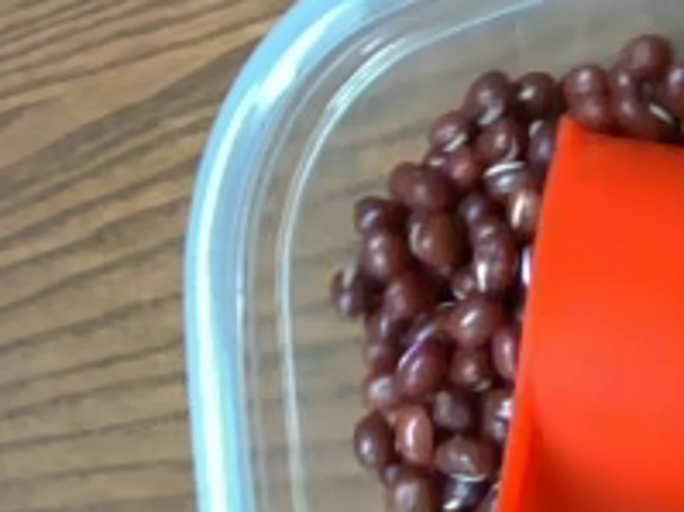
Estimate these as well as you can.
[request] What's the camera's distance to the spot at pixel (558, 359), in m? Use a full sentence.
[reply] The spot at pixel (558, 359) is at a depth of 0.115 m.
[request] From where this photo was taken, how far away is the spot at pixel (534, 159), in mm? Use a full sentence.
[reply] The distance between the lens and the spot at pixel (534, 159) is 140 mm.
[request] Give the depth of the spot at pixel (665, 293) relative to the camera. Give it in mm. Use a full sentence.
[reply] In camera coordinates, the spot at pixel (665, 293) has a depth of 116 mm.
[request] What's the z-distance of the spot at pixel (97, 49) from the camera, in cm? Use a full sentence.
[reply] Relative to the camera, the spot at pixel (97, 49) sits at a depth of 27.7 cm.
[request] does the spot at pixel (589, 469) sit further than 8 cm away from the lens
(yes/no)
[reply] Yes.
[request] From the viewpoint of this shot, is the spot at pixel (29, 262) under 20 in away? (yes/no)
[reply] Yes.
